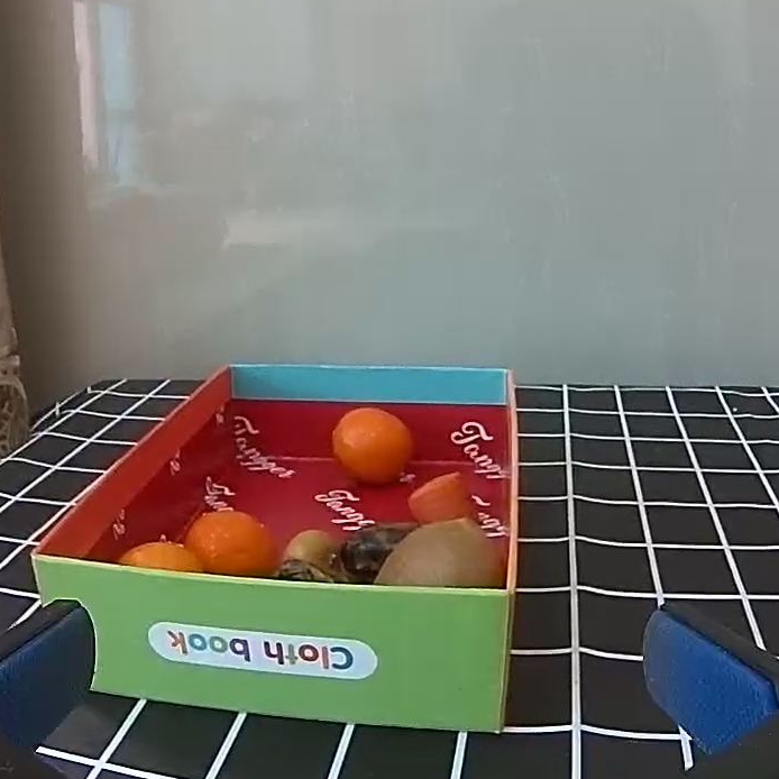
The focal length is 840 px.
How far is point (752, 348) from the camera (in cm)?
63.1
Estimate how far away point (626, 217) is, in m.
0.621
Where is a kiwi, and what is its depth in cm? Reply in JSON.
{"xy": [443, 556], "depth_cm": 27.5}
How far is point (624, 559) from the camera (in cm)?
38.1
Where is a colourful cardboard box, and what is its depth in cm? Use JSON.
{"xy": [326, 652], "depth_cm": 26.7}
